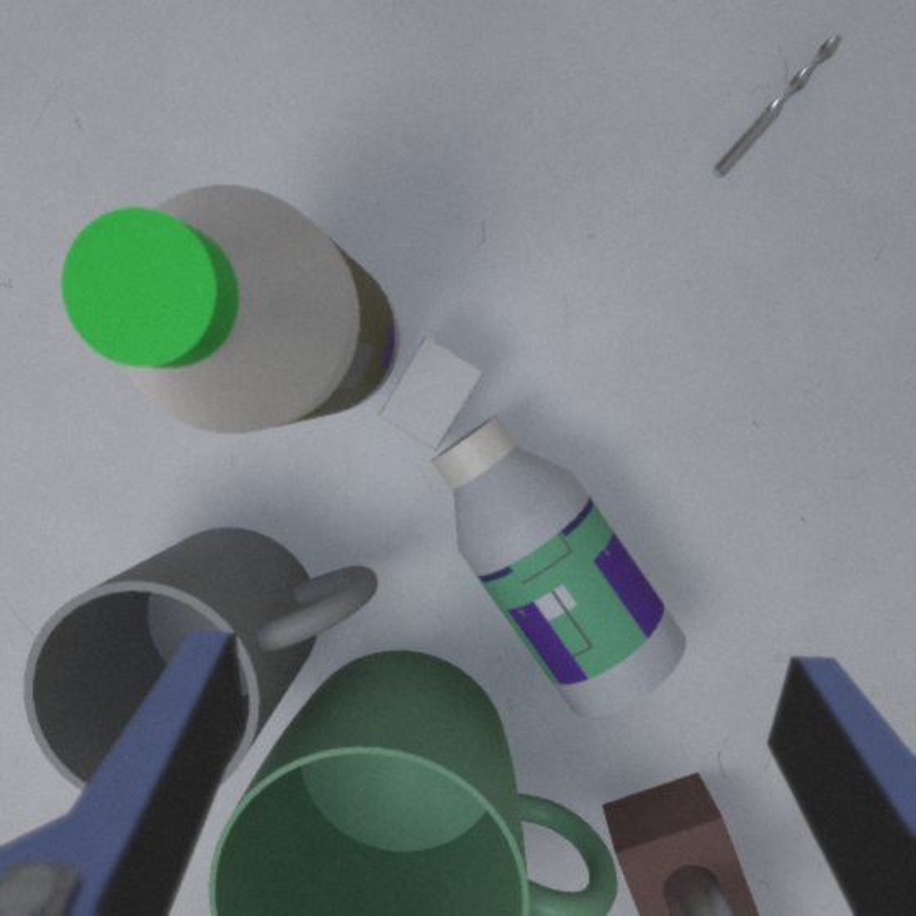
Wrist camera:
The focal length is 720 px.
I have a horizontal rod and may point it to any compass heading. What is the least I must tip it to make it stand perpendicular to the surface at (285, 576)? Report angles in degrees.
Approximately 0 deg
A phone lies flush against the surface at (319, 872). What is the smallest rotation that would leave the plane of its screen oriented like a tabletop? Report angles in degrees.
Approximately 86 deg
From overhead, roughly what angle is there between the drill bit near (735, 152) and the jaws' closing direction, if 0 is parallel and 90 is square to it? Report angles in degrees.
Approximately 51 deg
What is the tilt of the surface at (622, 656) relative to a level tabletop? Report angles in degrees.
Approximately 7 deg
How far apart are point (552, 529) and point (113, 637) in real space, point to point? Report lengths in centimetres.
Approximately 17 centimeters
